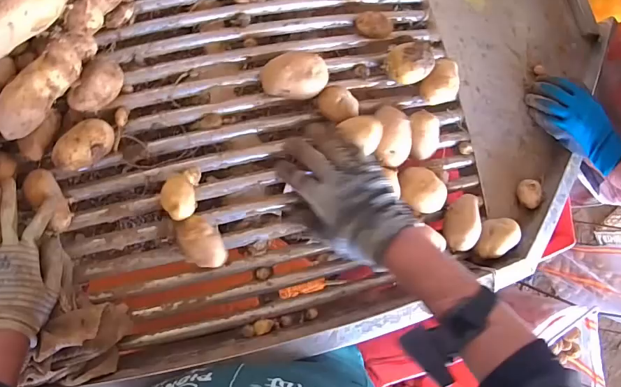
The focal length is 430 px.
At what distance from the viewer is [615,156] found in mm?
525

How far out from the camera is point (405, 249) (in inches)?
16.71

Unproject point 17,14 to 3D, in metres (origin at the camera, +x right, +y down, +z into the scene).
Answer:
(-0.279, -0.176, 0.315)

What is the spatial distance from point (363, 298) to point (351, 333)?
0.06 meters

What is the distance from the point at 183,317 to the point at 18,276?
193 millimetres

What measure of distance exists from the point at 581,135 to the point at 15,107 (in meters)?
0.71

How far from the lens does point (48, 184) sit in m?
0.40

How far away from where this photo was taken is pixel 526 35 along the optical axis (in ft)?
2.06

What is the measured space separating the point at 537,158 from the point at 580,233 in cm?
118.3

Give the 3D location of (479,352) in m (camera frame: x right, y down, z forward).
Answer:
(0.157, 0.144, 0.352)

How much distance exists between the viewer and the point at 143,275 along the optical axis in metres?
0.45

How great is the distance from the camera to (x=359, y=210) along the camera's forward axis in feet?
1.44

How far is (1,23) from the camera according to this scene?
303 mm

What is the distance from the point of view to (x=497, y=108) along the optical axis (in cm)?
58.8

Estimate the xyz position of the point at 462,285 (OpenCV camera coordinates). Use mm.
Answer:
(146, 87, 388)

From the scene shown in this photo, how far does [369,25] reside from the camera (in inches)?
20.46
